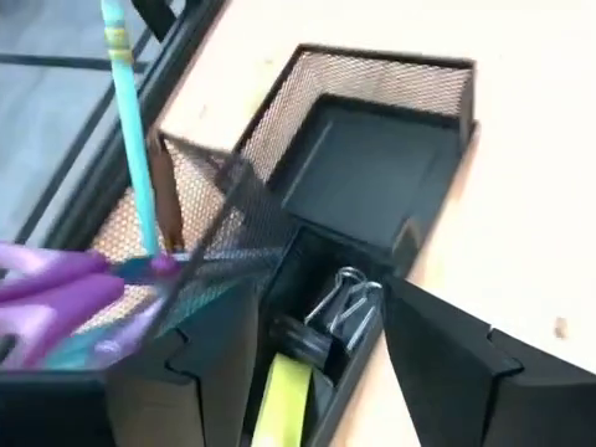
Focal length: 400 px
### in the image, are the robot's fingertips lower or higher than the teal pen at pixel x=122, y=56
Lower

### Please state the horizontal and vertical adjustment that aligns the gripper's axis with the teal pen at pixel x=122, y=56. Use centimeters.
6.6 left; 6.4 up

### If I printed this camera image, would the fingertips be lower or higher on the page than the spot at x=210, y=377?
Higher

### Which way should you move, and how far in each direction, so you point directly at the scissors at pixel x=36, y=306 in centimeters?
8.7 left; 0.9 down

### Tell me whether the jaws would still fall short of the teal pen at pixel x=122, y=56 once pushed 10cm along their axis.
No

